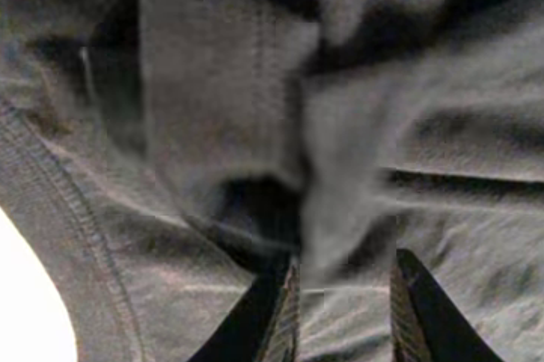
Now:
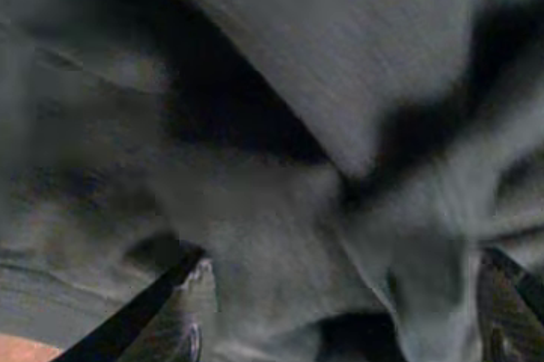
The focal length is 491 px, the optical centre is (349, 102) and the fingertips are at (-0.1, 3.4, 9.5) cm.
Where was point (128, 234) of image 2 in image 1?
[47, 21]
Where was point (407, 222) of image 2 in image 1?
[365, 103]
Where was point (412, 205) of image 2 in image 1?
[375, 90]
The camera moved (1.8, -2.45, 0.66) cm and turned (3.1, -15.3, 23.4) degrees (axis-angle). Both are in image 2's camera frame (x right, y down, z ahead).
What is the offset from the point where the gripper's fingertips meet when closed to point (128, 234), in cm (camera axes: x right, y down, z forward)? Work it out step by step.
Match in image 1: (47, 21)
Lens distortion: small
Without the rotation = (47, 21) rotated by (-3.1, 15.3, -23.4) degrees = (202, 142)
Disparity in y = 142 - 234 = -92 px
Pixels from centre = 142 - 102 = 40 px
Depth = (focal length · move down - pixels from centre · move ahead) / disparity = (491 · (-2.45) - 40 · 0.66) / (-92) = (-1202.95 - 26.4) / (-92) = -1229.35 / (-92) = 13.4 cm
Right of the camera = (x - centre x) · depth / focal length = (128 - 349) · 13.4 / 491 = -6.0 cm
Down from the camera = (y - centre y) · depth / focal length = (234 - 102) · 13.4 / 491 = 3.6 cm
From the fingertips = (right, down, depth) - fingertips = (-6.0, 3.6, 13.4) - (-0.1, 3.4, 9.5) = (-5.9, 0.2, 3.9) cm
Between the fingers? no
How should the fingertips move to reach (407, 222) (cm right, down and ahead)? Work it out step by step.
Match in image 1: (365, 103)
Lens distortion: small
Without the rotation = (365, 103) rotated by (-3.1, 15.3, -23.4) degrees = (502, 96)
Disparity in y = 96 - 222 = -126 px
Pixels from centre = 96 - 102 = -6 px
Depth = (focal length · move down - pixels from centre · move ahead) / disparity = (491 · (-2.45) - (-6) · 0.66) / (-126) = (-1202.95 - (-3.96)) / (-126) = -1198.99 / (-126) = 9.5 cm
Right of the camera = (x - centre x) · depth / focal length = (407 - 349) · 9.5 / 491 = 1.1 cm
Down from the camera = (y - centre y) · depth / focal length = (222 - 102) · 9.5 / 491 = 2.3 cm
From the fingertips = (right, down, depth) - fingertips = (1.1, 2.3, 9.5) - (-0.1, 3.4, 9.5) = (1.2, -1.1, 0.0) cm
Between the fingers? yes
